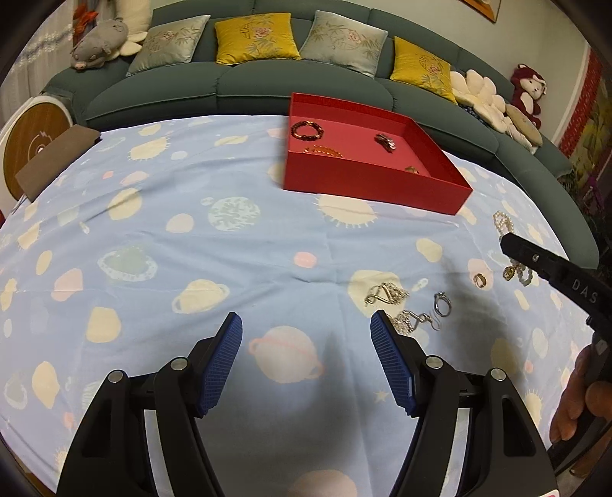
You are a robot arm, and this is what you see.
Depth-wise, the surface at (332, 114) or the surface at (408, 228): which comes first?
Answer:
surface at (408, 228)
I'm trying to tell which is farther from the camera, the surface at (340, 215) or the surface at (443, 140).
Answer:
surface at (443, 140)
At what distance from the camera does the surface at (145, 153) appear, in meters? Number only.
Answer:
0.268
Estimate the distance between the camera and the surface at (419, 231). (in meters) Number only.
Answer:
0.247
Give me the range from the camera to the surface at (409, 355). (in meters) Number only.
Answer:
0.079
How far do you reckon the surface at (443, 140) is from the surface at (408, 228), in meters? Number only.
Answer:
0.935
